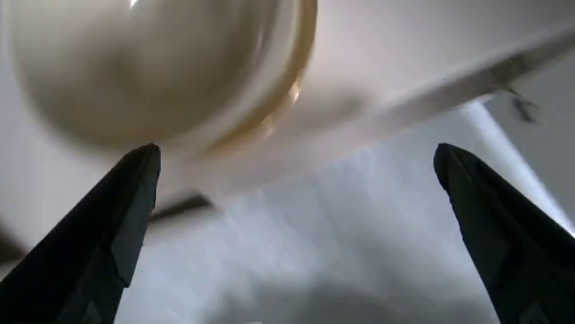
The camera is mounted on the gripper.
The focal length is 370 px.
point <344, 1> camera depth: 23.7 centimeters
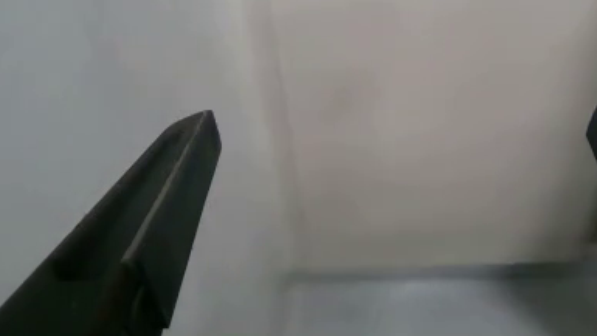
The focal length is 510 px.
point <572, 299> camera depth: 79.1 centimeters
